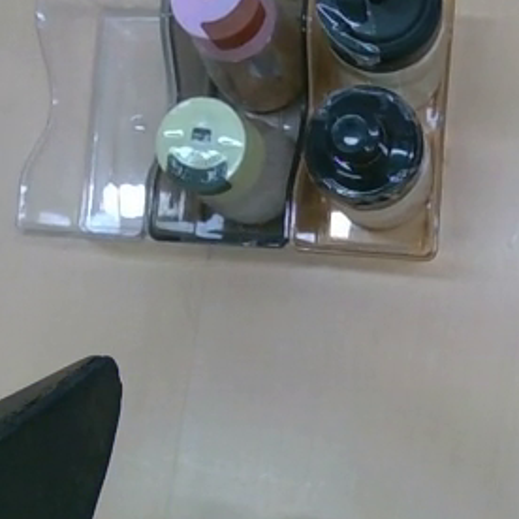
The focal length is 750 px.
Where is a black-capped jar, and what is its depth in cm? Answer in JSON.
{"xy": [367, 160], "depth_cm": 34.2}
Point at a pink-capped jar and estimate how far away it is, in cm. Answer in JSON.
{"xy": [251, 51], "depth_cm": 38.6}
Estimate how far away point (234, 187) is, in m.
0.38
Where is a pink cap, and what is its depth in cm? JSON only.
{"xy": [222, 4], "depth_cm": 36.7}
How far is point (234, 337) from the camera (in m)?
0.47
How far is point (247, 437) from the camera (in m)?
0.47
